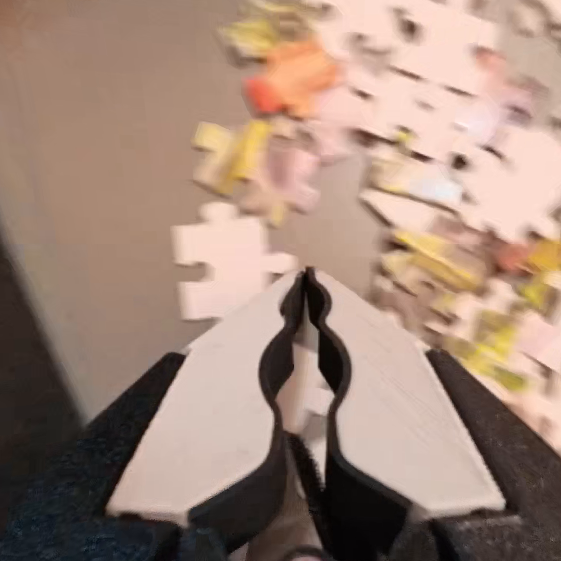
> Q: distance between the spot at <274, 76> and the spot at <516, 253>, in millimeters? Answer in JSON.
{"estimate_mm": 118}
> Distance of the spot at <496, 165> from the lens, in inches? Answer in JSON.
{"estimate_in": 6.5}
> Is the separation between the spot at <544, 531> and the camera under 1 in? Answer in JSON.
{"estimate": false}
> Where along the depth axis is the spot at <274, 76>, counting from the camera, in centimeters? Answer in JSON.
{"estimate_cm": 16.2}
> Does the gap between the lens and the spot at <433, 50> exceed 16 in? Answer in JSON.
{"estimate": false}
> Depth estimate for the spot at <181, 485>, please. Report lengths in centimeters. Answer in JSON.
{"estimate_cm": 6.6}
